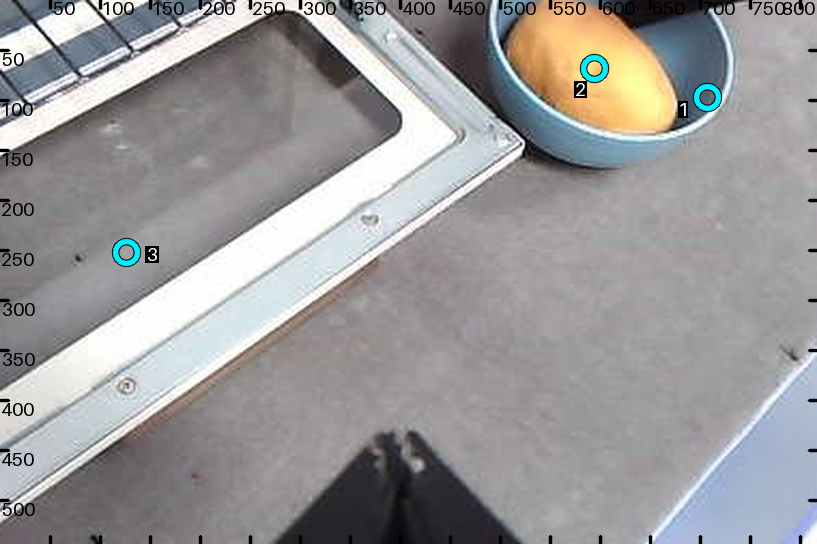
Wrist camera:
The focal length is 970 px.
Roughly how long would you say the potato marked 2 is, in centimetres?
8.9 centimetres
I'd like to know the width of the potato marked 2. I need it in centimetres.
5.0 centimetres
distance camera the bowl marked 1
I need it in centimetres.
46.6 centimetres
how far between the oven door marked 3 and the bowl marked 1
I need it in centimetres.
28.1 centimetres
